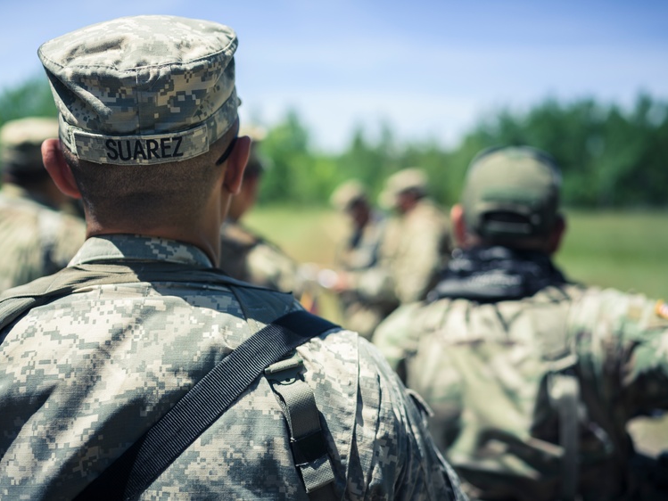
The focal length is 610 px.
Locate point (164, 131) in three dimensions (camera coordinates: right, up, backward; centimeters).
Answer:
(-36, 25, -129)

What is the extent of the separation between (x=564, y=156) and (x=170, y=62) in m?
45.2

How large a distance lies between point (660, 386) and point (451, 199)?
35494 millimetres

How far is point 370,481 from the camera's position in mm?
1228

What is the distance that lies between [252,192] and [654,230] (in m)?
20.4

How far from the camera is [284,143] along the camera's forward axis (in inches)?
2270

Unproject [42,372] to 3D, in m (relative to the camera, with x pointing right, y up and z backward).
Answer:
(-0.58, -0.24, -1.20)

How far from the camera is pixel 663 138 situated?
38141 millimetres

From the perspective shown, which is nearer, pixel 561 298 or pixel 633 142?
pixel 561 298

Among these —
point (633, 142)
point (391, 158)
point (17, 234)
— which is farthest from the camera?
point (391, 158)

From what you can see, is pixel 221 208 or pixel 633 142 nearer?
pixel 221 208

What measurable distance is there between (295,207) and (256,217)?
6.49m

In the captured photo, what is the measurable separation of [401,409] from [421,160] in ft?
141

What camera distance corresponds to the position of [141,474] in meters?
1.15

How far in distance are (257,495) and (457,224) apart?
195cm

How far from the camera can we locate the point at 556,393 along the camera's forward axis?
2187 millimetres

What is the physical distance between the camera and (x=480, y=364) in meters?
2.35

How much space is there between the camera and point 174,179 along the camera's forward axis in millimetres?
1336

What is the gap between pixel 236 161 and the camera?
4.80ft

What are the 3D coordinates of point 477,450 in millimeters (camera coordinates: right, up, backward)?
(544, -758, -2292)

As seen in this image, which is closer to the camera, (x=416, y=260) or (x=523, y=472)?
(x=523, y=472)

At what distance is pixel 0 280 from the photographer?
3.90 m

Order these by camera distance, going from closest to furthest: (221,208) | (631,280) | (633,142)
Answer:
1. (221,208)
2. (631,280)
3. (633,142)
